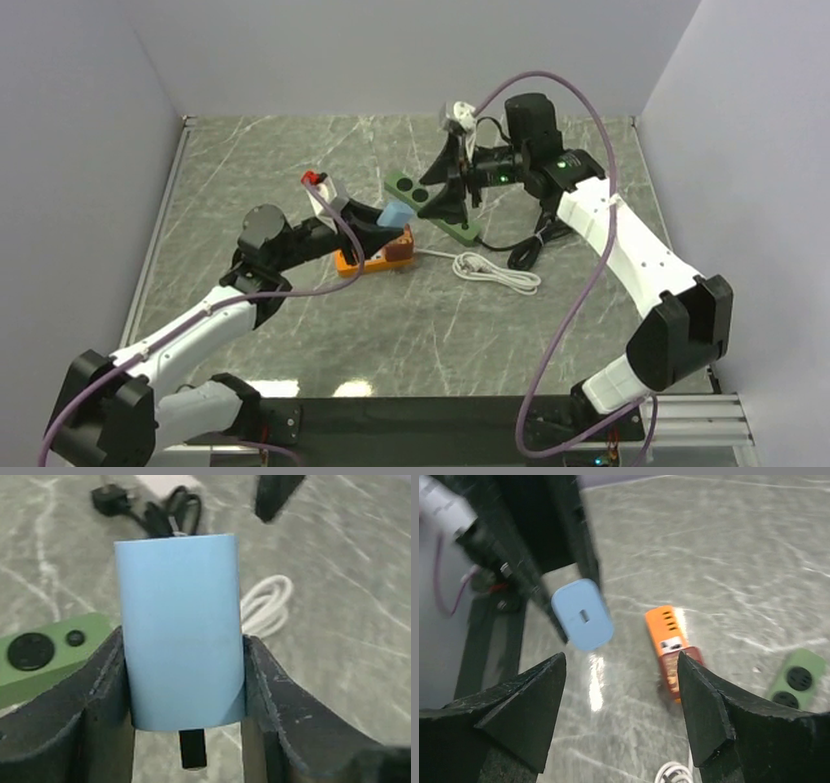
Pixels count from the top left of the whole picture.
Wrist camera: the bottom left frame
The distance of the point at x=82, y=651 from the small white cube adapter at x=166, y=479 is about 247 mm.
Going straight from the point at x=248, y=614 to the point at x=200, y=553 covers 373 mm.
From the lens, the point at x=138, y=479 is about 582 mm away.
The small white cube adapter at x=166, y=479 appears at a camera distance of 580 mm.
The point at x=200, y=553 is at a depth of 112 mm.
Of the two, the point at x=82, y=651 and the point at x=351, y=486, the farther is the point at x=351, y=486.
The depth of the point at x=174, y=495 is 556 mm.
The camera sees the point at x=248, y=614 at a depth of 483 mm.
